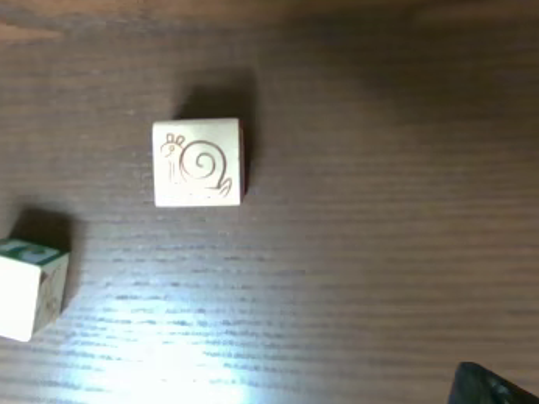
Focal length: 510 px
> How broad is the snail-picture block seen at (197, 142)?
Probably around 30 millimeters.
> What depth would a depth sensor at the camera report for the snail-picture block seen at (197, 142)?
Around 174 millimeters.
